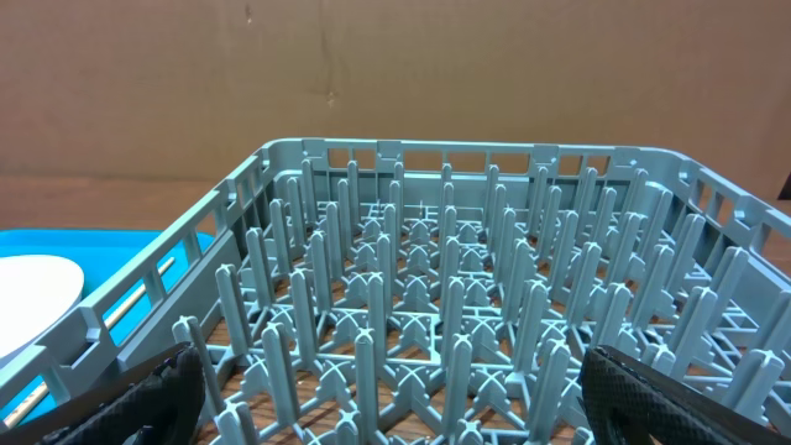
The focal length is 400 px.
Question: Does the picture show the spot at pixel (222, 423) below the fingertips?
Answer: yes

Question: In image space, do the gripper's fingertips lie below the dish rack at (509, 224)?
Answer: yes

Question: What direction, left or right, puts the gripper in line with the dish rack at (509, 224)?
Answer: right

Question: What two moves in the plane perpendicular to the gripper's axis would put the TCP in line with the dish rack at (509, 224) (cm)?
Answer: 10 cm right, then 8 cm down

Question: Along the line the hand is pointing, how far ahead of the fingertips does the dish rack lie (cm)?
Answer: 26 cm

